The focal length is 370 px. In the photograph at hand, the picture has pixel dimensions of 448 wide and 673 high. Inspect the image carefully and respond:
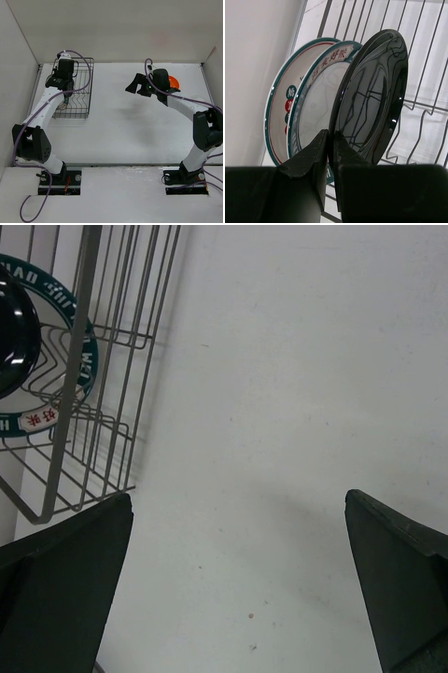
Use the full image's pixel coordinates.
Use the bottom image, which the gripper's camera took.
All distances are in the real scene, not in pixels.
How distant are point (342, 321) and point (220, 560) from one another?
0.747 feet

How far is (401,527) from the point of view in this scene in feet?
0.32

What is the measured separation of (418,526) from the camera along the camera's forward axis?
9.7 centimetres

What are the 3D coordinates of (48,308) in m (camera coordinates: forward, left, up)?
(0.443, 0.204, 0.164)

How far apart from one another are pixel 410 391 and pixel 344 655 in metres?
0.19

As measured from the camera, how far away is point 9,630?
0.253 feet

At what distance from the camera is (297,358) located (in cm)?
28.6

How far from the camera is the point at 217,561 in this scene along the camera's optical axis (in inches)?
13.46

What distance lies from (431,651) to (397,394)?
189 mm

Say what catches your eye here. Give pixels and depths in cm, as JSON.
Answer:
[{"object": "rack", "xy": [76, 351], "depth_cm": 30.6}]

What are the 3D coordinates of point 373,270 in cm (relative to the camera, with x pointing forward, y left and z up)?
(24.6, -10.2, 12.3)

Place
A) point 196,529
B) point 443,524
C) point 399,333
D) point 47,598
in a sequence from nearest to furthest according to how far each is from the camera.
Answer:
point 47,598
point 443,524
point 399,333
point 196,529

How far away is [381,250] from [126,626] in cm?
45.7

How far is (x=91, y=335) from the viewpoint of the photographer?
18.11 inches

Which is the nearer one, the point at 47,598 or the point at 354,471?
the point at 47,598

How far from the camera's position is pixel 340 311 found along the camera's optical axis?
26.2 centimetres

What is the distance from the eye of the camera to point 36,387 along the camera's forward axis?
1.548 ft

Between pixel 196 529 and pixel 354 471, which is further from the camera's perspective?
pixel 196 529
